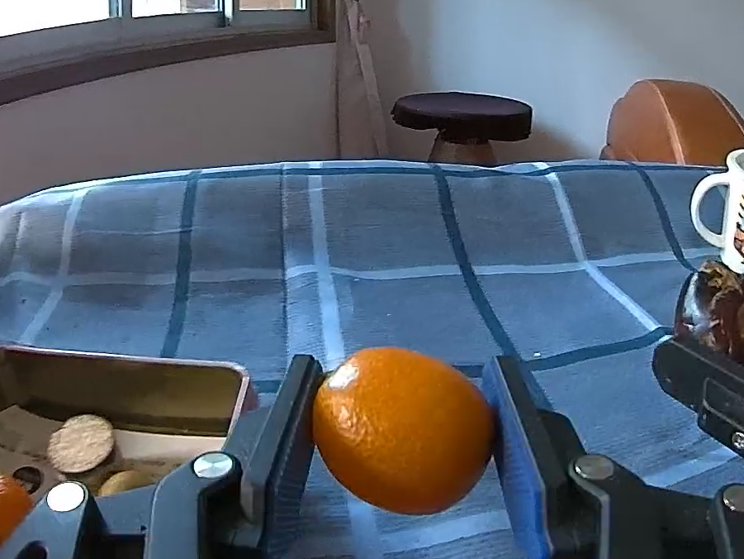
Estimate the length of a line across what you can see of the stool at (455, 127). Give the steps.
Actual size ≈ 57.0 cm
Endpoints: (395, 122), (529, 134)
Size in the image = √((529 - 395)² + (134 - 122)²) = 135 px
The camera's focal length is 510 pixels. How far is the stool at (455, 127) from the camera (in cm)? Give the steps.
Distance from the camera = focal length · actual size / size in the image = 510 · 57.0 / 135 = 215.3 cm
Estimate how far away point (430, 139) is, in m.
2.441
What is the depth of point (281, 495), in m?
0.077
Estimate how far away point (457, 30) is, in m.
2.409
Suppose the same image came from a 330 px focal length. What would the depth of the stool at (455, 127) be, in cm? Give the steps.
Distance from the camera = focal length · actual size / size in the image = 330 · 57.0 / 135 = 139.3 cm
